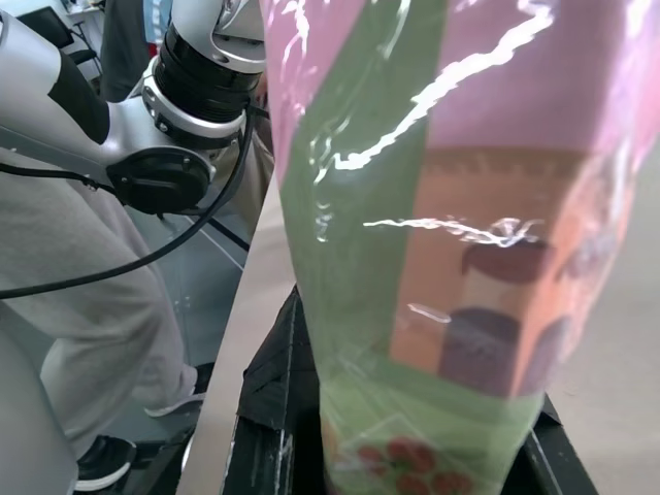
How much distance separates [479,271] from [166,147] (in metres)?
0.256

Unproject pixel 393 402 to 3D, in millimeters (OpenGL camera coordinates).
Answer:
(10, -22, -56)

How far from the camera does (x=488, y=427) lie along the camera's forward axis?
0.178ft

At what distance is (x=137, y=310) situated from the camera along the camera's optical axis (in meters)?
0.729

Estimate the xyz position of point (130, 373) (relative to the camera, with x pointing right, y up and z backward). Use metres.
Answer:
(-0.368, -0.245, -0.767)

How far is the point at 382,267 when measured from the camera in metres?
0.054

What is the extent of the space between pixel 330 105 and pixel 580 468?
0.061 m

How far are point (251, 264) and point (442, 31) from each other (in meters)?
0.306

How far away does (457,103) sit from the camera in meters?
0.047

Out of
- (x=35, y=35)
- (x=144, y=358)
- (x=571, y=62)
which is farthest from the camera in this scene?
(x=144, y=358)

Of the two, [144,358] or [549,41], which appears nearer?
[549,41]

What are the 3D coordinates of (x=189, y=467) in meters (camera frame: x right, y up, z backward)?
(-0.074, -0.124, -0.223)

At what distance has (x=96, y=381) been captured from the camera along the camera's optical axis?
0.723 meters

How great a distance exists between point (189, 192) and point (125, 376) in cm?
61.9

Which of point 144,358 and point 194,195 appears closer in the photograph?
point 194,195

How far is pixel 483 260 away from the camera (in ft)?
0.161

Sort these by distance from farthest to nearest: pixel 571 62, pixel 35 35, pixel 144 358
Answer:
1. pixel 144 358
2. pixel 35 35
3. pixel 571 62

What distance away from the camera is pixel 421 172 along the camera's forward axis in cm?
5.0

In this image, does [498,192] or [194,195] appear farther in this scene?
[194,195]

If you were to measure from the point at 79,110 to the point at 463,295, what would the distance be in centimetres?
26.6

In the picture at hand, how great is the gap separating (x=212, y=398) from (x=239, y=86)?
0.193 metres

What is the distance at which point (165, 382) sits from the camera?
0.858 meters

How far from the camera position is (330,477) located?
0.061 metres
